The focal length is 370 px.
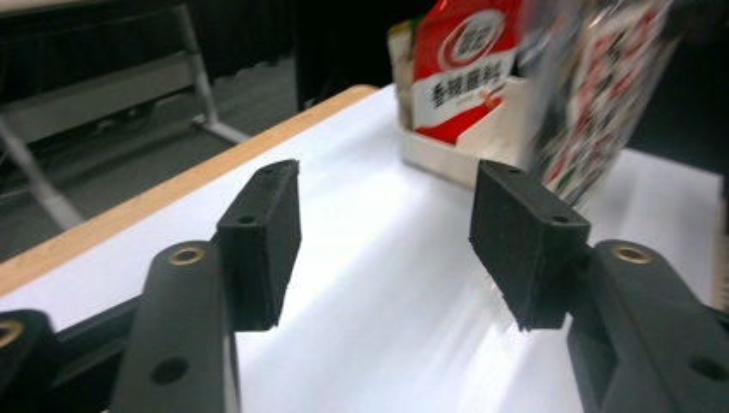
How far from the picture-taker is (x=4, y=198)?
1467mm

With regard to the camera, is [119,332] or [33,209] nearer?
[119,332]

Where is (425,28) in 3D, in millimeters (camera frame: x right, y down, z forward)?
(59, -172, 359)

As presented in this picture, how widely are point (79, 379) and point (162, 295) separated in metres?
0.019

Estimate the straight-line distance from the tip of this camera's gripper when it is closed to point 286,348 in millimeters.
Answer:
229

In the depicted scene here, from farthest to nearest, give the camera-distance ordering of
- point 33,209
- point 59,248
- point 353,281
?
1. point 33,209
2. point 59,248
3. point 353,281

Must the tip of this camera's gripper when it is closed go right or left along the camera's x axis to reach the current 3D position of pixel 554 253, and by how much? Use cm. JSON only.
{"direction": "right", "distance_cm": 3.5}

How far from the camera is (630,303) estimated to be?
0.060 metres

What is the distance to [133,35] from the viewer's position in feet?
5.935

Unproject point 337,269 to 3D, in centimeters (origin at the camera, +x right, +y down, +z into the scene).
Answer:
(-2.6, 6.0, 35.8)

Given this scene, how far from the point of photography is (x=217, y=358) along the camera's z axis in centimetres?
5.2

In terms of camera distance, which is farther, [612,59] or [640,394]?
[612,59]

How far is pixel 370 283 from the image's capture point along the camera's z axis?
0.345 meters

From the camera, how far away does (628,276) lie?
6.6cm

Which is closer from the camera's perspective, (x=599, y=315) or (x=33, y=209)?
(x=599, y=315)

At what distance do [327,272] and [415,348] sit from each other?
10.8cm

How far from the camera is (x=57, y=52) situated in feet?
5.200

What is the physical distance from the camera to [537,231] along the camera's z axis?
7.8 centimetres

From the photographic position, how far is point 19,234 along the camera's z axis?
1333 millimetres

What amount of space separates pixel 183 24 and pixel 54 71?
0.594 metres

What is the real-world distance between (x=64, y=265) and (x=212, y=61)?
90.22 inches

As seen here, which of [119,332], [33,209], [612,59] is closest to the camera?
[119,332]

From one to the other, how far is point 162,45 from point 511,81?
2.034 m

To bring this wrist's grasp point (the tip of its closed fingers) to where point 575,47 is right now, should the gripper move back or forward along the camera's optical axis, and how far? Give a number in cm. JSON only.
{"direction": "forward", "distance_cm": 4.3}

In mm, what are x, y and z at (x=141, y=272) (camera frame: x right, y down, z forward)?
(-209, 62, 349)

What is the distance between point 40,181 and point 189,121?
2.503ft

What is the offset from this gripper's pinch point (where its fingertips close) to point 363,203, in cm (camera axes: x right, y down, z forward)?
(-0.6, 0.1, 32.7)
